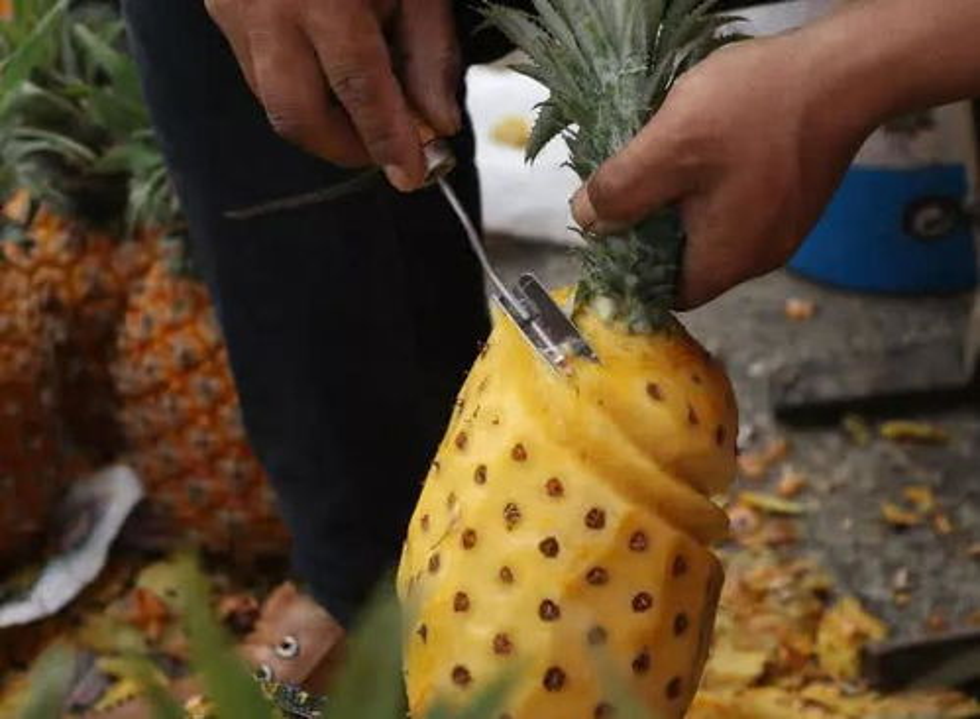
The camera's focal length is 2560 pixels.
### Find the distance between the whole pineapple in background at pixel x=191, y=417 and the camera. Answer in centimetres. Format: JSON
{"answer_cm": 121}

